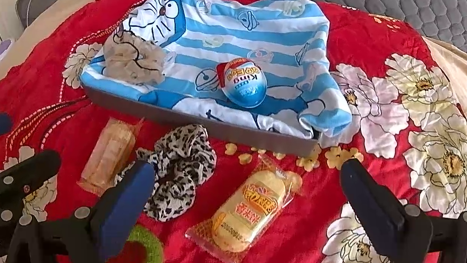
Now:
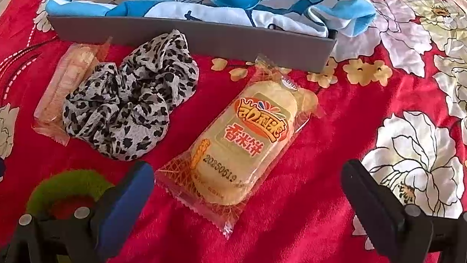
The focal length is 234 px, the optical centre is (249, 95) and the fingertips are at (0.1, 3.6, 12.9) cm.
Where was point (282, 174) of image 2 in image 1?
[272, 233]
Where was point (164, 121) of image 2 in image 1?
[191, 194]
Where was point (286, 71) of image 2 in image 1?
[281, 157]
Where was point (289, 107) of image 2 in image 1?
[279, 191]
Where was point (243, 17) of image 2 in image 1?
[251, 121]
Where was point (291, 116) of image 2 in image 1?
[280, 197]
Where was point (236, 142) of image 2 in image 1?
[242, 215]
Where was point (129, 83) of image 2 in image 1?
[164, 165]
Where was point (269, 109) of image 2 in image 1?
[266, 193]
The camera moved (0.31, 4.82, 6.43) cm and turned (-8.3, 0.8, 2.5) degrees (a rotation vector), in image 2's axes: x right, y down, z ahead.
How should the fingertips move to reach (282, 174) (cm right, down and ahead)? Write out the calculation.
Same point in image 1: (272, 233)
Lens distortion: too large to triangulate
Depth by eye ≈ 13.8 cm
Right of the camera ≈ 2.1 cm
Down from the camera ≈ 4.9 cm
Offset = (right, down, depth) − fingertips = (2.1, 4.9, 13.8) − (0.1, 3.6, 12.9) = (2.0, 1.3, 0.9) cm
Between the fingers? maybe
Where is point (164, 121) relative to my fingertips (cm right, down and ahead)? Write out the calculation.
Same point in image 1: (191, 194)
Lens distortion: too large to triangulate
Depth by eye ≈ 14.6 cm
Right of the camera ≈ -5.6 cm
Down from the camera ≈ 1.7 cm
Offset = (right, down, depth) − fingertips = (-5.6, 1.7, 14.6) − (0.1, 3.6, 12.9) = (-5.7, -1.9, 1.7) cm
Between the fingers? no
